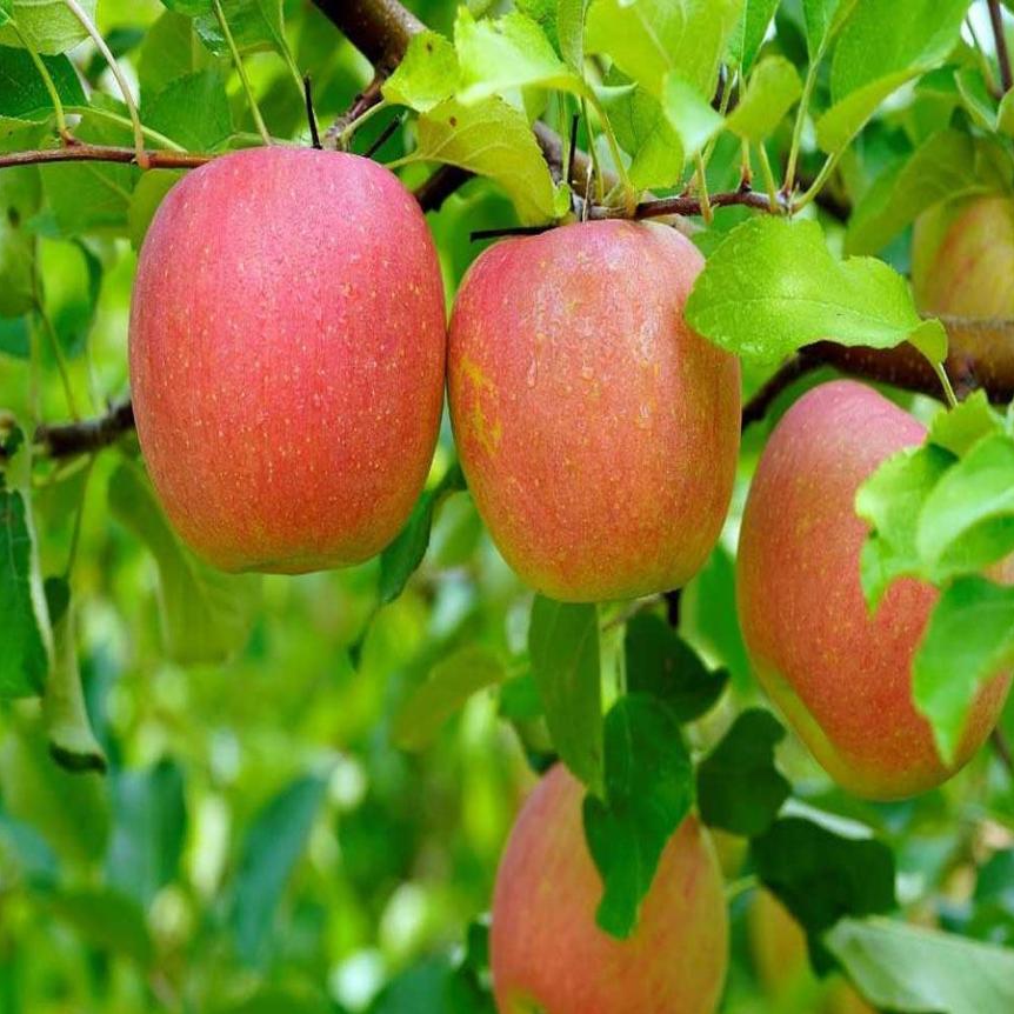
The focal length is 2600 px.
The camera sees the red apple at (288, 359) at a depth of 55.7 centimeters.
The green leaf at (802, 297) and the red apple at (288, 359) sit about 11.0 centimeters from each other.
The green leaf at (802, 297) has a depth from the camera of 54.8 centimeters.
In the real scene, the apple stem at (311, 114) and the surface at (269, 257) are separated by 4.5 centimeters, point to point.
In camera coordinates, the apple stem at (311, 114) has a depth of 58.4 centimeters.
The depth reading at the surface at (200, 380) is 56.1 centimeters.
